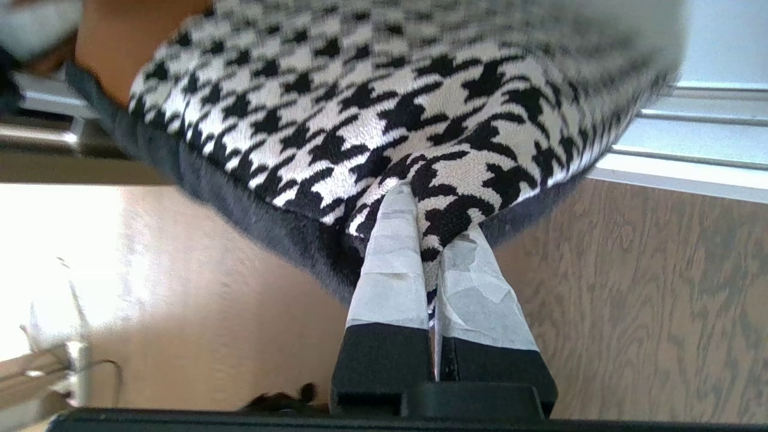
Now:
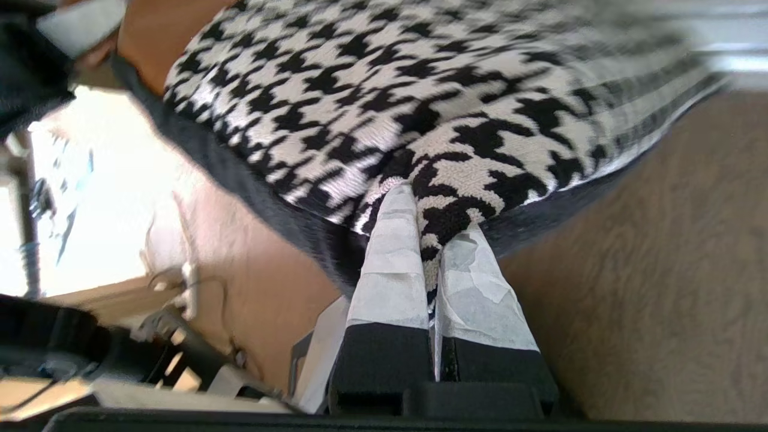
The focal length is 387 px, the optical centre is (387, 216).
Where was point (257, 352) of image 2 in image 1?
out of view
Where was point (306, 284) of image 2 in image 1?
[210, 371]
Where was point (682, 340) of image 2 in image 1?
out of view
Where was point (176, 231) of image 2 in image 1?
[66, 301]
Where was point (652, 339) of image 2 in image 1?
out of view
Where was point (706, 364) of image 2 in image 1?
out of view
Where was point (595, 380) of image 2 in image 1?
out of view
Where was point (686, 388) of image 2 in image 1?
out of view
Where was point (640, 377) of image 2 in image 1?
out of view
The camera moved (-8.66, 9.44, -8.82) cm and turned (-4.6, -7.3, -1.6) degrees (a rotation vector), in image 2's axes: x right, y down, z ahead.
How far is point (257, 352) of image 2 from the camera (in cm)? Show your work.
Same point in image 1: out of view, so can't triangulate
Depth: about 126.9 cm
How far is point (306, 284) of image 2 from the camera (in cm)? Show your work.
Same point in image 1: (210, 371)
Lens distortion: small
Corrected for the turn = (210, 371) rotated by (4.6, 7.3, 1.6) degrees = (267, 326)
Shift in y = 326 - 284 = 42 px
Pixels from centre = 326 - 216 = 110 px
Depth = (focal length * move down - pixels from centre * move ahead) / shift = (387 * 9.44 - 110 * (-8.82)) / 42 = (3653.28 - (-970.2)) / 42 = 4623.48 / 42 = 110.1 cm
